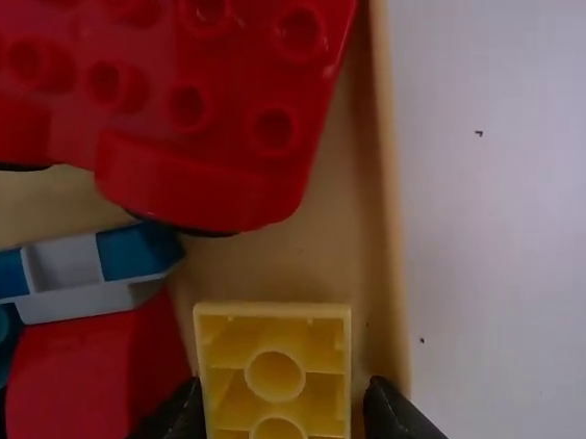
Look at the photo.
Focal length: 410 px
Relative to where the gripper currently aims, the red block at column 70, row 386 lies 5cm left and 1cm up.
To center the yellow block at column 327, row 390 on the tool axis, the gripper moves 1cm right and 1cm up.
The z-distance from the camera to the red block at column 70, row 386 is 9cm.
